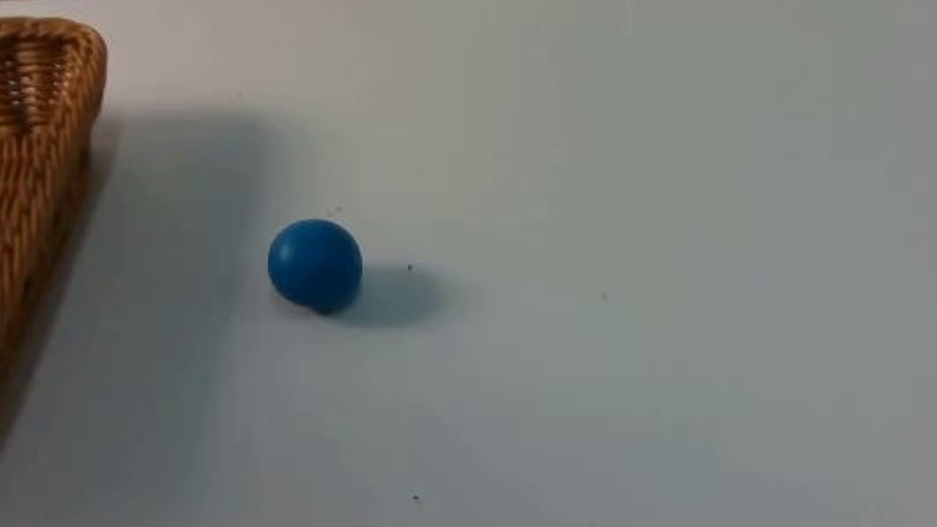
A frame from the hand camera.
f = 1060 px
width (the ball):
4 cm
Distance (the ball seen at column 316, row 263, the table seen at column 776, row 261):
23 cm
